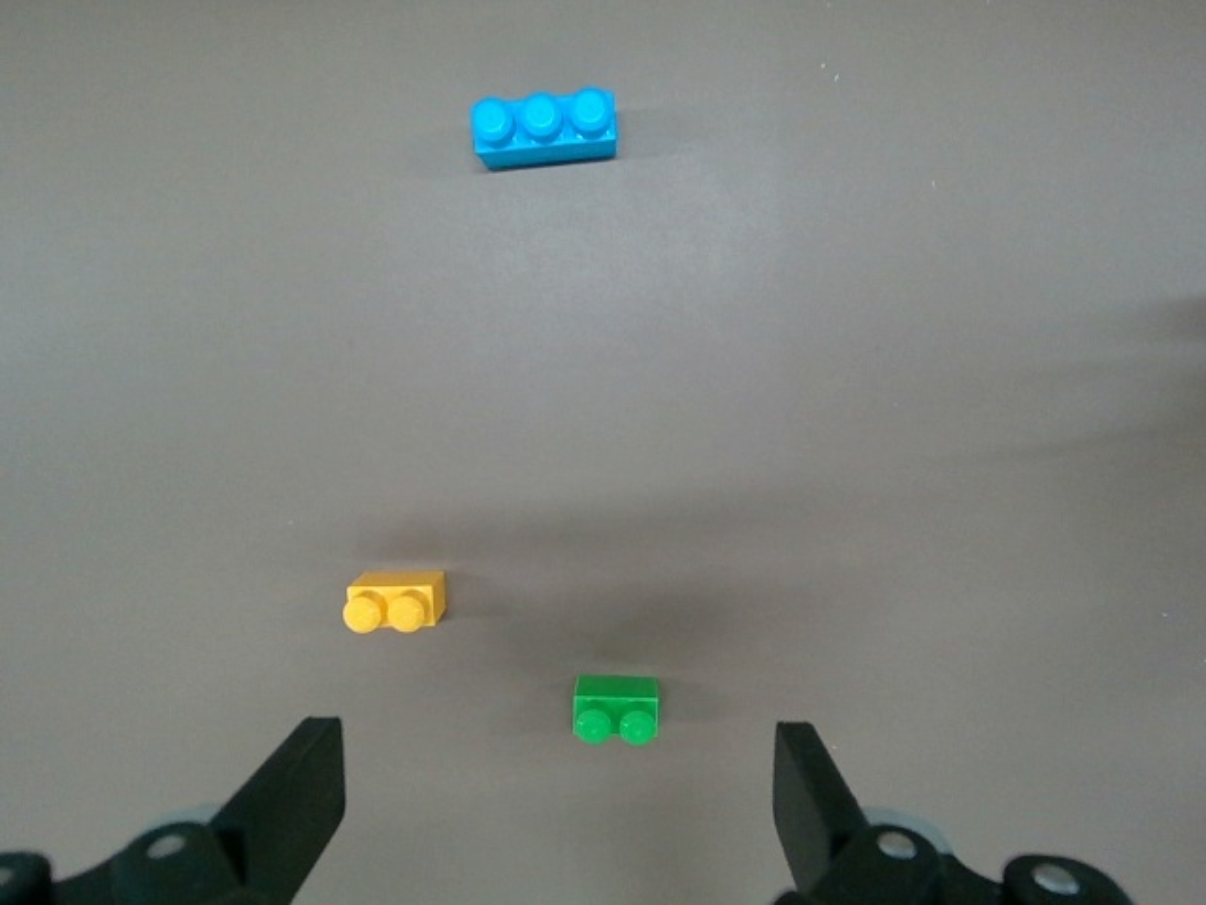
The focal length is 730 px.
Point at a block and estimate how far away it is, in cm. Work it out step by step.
Position in the image: (537, 131)
Opposite edges: (473, 136), (616, 120)
Size in the image = sqrt((616 - 473)^2 + (136 - 120)^2) = 144 px
Physical size ≈ 9.3 cm
Depth = focal length * physical size / size in the image = 730 * 9.3 / 144 = 47.1 cm
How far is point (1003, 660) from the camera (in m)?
0.572
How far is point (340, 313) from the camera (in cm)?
53.4
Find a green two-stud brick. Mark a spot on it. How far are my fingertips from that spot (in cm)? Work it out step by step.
Where the fingertips would meet: at (563, 737), depth ≈ 16.4 cm
Green two-stud brick: at (613, 706), depth ≈ 53.4 cm
Forward = object depth - fingertip depth = 53.4 - 16.4 = 37.0 cm
Right of the fingertips ≈ 1.4 cm
Down from the fingertips ≈ 11.7 cm
Distance = sqrt(forward^2 + right^2 + down^2) = sqrt(37.0^2 + 1.4^2 + 11.7^2) = 38.8 cm
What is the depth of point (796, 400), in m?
0.543
